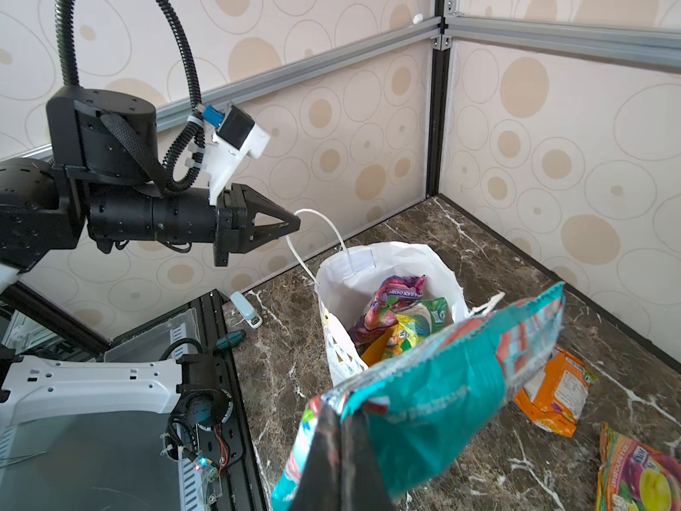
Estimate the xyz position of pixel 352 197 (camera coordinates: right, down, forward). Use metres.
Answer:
(0.036, -0.159, 0.839)

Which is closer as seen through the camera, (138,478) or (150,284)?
(138,478)

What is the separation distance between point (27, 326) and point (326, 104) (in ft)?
3.321

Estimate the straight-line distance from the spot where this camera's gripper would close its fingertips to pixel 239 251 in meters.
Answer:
0.274

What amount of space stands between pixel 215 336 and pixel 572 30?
2.877 feet

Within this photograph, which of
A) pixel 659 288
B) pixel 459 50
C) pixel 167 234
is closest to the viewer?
pixel 167 234

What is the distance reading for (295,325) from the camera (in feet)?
2.228

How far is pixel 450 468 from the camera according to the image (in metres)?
0.455

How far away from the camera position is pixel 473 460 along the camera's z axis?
1.501ft

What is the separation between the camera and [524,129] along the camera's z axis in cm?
60.5

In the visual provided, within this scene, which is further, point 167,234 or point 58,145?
point 167,234

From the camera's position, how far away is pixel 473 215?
83.6 cm

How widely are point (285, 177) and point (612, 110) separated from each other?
0.630 meters

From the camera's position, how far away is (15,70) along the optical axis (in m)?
0.412

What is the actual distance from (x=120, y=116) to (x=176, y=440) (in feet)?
1.794

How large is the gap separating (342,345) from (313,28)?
1.841 feet

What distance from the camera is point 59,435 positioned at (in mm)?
598

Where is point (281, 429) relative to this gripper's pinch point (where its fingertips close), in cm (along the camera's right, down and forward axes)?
(-10.9, 25.4, 44.1)

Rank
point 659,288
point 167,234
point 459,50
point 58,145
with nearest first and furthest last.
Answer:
point 58,145 < point 167,234 < point 659,288 < point 459,50

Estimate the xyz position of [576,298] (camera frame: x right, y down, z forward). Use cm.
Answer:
(50.3, 8.6, 60.6)

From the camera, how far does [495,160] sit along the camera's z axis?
0.702 meters

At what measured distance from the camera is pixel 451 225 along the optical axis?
80.6 cm

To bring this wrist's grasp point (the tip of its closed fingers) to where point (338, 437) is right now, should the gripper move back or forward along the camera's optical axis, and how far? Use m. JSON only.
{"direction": "back", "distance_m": 0.020}

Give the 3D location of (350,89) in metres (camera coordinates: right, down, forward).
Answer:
(0.023, -0.359, 0.657)

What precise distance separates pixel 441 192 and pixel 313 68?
552 mm

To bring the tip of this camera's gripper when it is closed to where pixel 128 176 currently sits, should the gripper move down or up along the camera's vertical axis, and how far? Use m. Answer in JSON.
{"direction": "up", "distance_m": 0.114}

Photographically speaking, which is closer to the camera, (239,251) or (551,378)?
(239,251)
